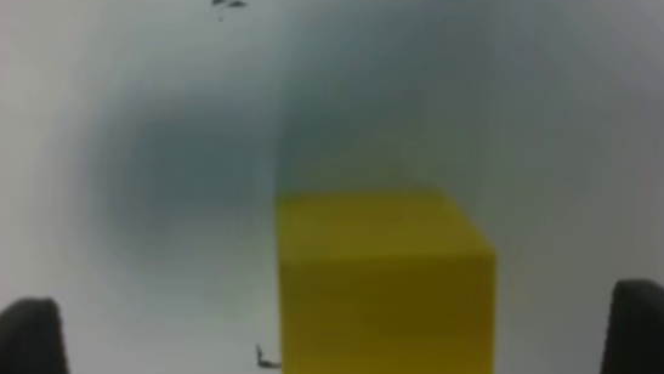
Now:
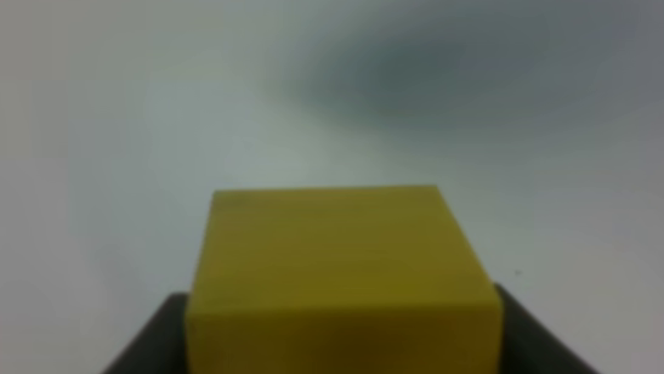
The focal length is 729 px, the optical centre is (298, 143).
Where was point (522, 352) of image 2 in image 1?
on the gripper
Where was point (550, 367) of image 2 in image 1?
on the gripper
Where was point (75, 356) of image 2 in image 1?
out of view
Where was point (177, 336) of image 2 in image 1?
on the gripper
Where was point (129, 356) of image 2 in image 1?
on the gripper
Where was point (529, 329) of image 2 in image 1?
on the gripper
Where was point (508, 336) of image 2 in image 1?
on the gripper
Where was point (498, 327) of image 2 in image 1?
on the gripper
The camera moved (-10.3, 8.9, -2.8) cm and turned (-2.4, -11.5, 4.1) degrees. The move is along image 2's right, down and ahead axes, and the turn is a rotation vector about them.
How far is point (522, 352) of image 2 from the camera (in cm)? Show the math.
Same point in image 1: it moves with the camera, so can't triangulate
Depth ~ 9.3 cm
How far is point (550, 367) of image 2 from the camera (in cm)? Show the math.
Same point in image 1: it moves with the camera, so can't triangulate
Depth ~ 9.0 cm
